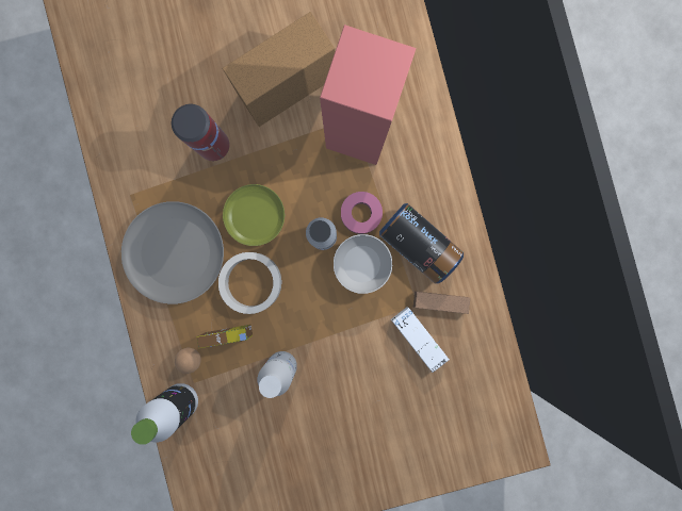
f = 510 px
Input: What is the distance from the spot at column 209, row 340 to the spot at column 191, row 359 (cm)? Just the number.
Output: 4.8
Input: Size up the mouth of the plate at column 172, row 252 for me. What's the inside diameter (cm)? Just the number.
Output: 15.9
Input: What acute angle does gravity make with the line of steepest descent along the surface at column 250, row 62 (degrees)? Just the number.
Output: 90
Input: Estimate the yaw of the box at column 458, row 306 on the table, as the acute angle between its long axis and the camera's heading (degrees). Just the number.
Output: 84
